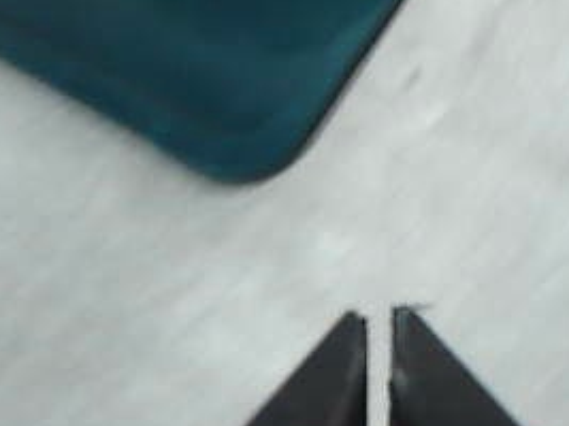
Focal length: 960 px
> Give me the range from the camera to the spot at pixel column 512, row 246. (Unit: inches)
11.1 inches
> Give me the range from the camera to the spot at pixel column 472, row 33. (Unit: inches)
12.0 inches
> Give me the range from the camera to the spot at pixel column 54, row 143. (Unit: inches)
12.6 inches
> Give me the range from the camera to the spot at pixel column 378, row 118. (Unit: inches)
11.9 inches
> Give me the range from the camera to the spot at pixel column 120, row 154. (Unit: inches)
12.4 inches
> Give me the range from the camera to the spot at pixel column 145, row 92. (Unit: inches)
12.4 inches
